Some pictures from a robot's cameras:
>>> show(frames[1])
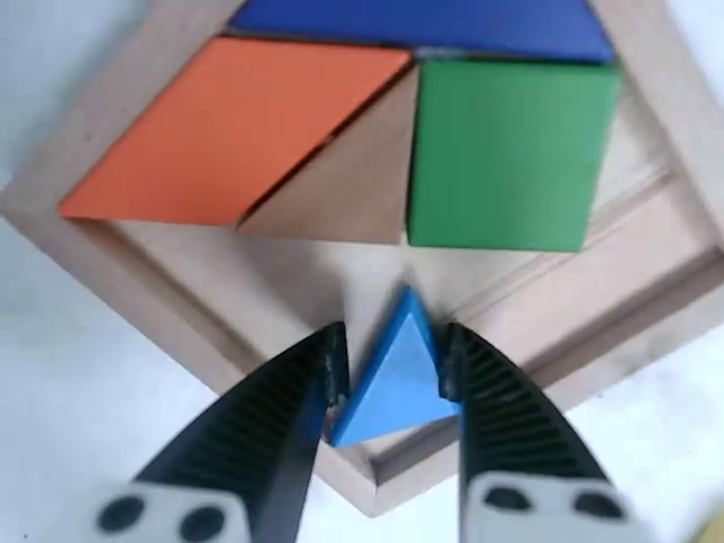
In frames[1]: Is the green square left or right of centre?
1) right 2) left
1
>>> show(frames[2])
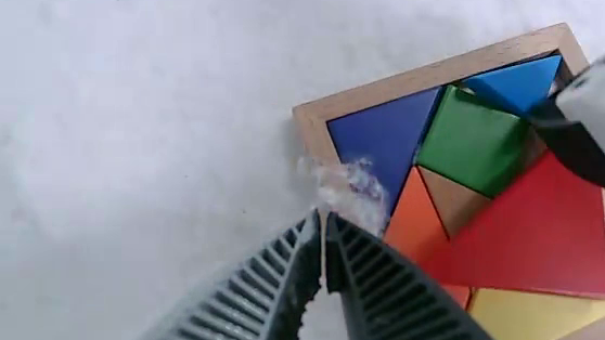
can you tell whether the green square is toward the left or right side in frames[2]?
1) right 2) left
1
